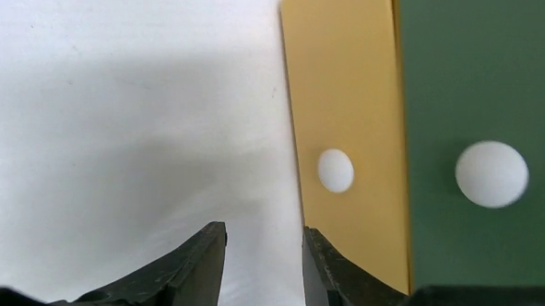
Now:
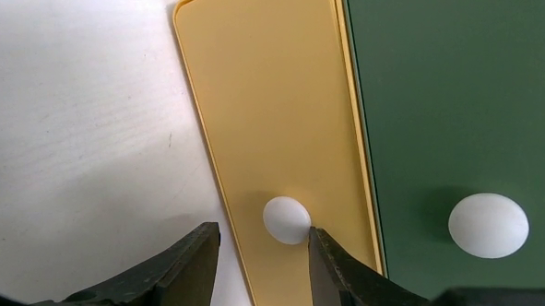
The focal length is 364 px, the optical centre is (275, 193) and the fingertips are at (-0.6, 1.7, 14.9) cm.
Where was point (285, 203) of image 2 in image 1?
[335, 155]
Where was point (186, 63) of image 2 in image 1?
[285, 37]
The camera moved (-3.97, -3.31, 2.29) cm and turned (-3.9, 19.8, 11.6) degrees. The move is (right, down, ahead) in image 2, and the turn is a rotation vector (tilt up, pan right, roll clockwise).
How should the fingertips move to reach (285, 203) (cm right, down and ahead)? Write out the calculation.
In image 1: (335, 155)
Lens distortion: small
Without the rotation = (335, 155) rotated by (3.9, -19.8, -11.6) degrees = (197, 131)
Parallax in x = 197 - 285 = -88 px
Pixels from centre = 197 - 275 = -78 px
Depth = (focal length × move right - pixels from centre × move ahead) / parallax = (364 × (-3.97) - (-78) × 2.29) / (-88) = (-1445.08 - (-178.62)) / (-88) = -1266.46 / (-88) = 14.4 cm
Right of the camera = (x - centre x) × depth / focal length = (285 - 275) × 14.4 / 364 = 0.4 cm
Down from the camera = (y - centre y) × depth / focal length = (203 - 193) × 14.4 / 364 = 0.4 cm
From the fingertips = (right, down, depth) - fingertips = (0.4, 0.4, 14.4) - (-0.6, 1.7, 14.9) = (1.0, -1.3, -0.5) cm
Between the fingers? maybe
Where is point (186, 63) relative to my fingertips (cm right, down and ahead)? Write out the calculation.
In image 1: (285, 37)
Lens distortion: small
Without the rotation = (285, 37) rotated by (3.9, -19.8, -11.6) degrees = (115, 9)
Parallax in x = 115 - 186 = -71 px
Pixels from centre = 115 - 275 = -160 px
Depth = (focal length × move right - pixels from centre × move ahead) / parallax = (364 × (-3.97) - (-160) × 2.29) / (-71) = (-1445.08 - (-366.4)) / (-71) = -1078.68 / (-71) = 15.2 cm
Right of the camera = (x - centre x) × depth / focal length = (186 - 275) × 15.2 / 364 = -3.7 cm
Down from the camera = (y - centre y) × depth / focal length = (63 - 193) × 15.2 / 364 = -5.4 cm
From the fingertips = (right, down, depth) - fingertips = (-3.7, -5.4, 15.2) - (-0.6, 1.7, 14.9) = (-3.1, -7.1, 0.3) cm
Between the fingers? no
